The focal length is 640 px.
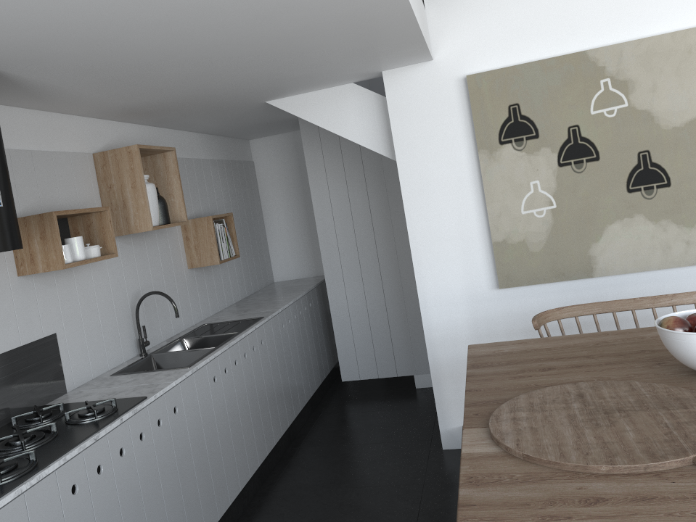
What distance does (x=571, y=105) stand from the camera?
351 cm

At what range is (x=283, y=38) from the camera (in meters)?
2.60

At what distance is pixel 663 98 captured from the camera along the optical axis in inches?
135

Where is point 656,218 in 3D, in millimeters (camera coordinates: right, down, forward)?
(1629, -228, 3511)

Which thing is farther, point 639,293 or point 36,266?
point 639,293

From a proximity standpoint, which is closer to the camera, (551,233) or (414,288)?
(551,233)

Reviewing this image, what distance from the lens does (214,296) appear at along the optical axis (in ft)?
15.9

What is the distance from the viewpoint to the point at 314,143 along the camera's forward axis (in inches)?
201

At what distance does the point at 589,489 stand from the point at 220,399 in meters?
2.31

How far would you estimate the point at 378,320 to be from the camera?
5188 mm

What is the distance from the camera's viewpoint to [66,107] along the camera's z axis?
10.3 ft

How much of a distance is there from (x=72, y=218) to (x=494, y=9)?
8.38 ft

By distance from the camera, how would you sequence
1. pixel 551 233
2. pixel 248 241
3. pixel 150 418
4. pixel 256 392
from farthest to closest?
pixel 248 241 → pixel 256 392 → pixel 551 233 → pixel 150 418

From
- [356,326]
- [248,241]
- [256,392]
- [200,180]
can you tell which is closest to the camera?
[256,392]

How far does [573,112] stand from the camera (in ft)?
11.5

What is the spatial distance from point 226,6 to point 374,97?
1965mm

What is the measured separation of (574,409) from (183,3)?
1.69 m

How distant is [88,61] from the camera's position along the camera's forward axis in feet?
7.89

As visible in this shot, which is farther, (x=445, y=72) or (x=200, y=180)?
(x=200, y=180)

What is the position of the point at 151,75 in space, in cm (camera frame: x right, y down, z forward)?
(-89, -84, 280)

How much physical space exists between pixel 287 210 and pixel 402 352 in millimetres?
1836

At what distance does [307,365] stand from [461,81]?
2468 millimetres

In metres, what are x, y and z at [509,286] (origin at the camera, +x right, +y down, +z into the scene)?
(0.91, 0.14, 3.71)
